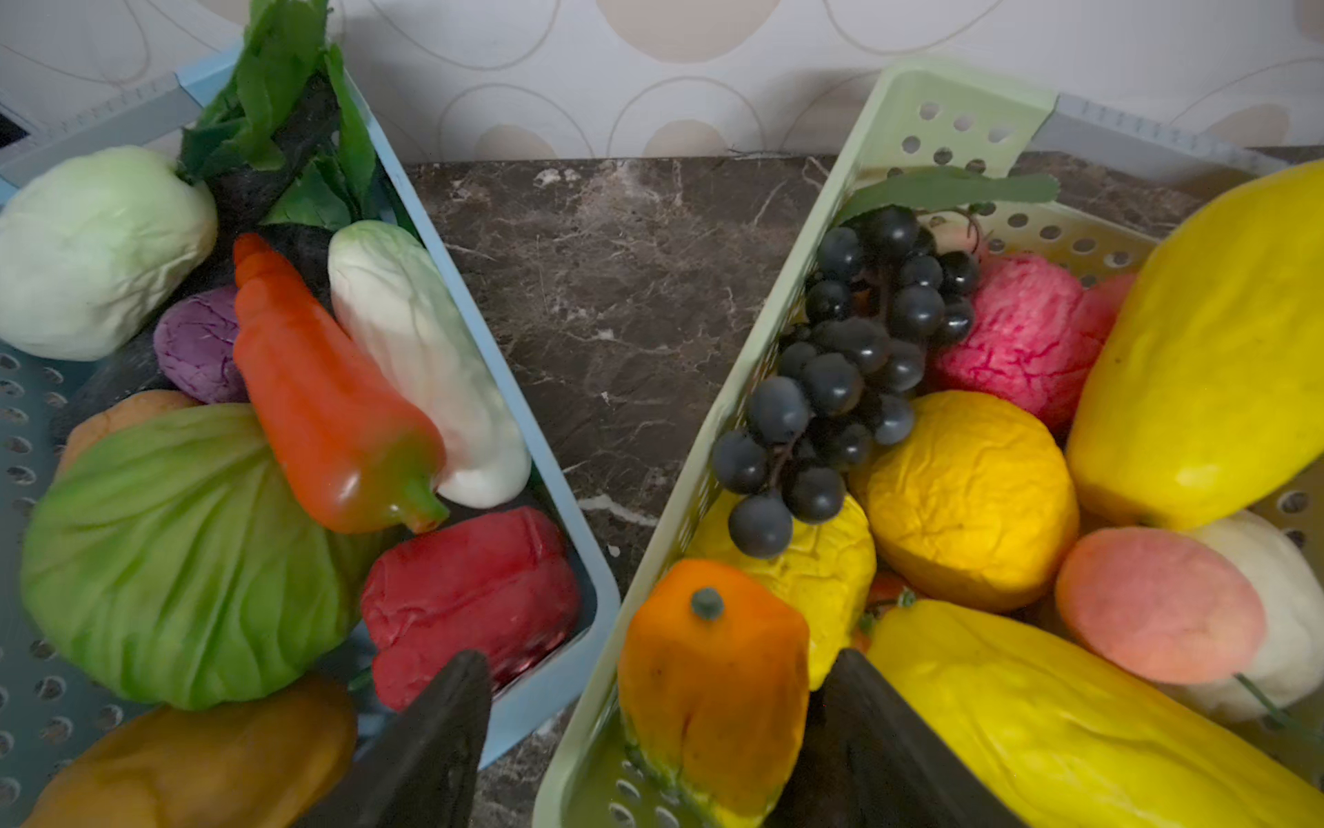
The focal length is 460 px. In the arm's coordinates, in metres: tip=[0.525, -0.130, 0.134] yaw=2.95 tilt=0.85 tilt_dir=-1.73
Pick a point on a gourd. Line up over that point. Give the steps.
Gourd: at (705, 674)
Spot straight below the gripper: (653, 680)
Offset right in the image ~ 0.010 m
Offset up in the image ~ 0.002 m
Image right, in the arm's axes = (cos(yaw), sin(yaw)) = (cos(2.95), sin(2.95)) = (-0.982, 0.190)
Image up, in the arm's axes = (-sin(yaw), cos(yaw)) = (-0.190, -0.982)
Move = offset right * image right + offset up * image up = 0.010 * (-0.982, 0.190) + 0.002 * (-0.190, -0.982) = (-0.010, 0.000) m
Goal = tip + move = (0.525, -0.130) + (-0.010, 0.000) = (0.515, -0.130) m
Length of the move = sqrt((-0.010)**2 + 0.000**2) = 0.010 m
Lined up already (within 0.02 m)? 0.010 < 0.02, so yes
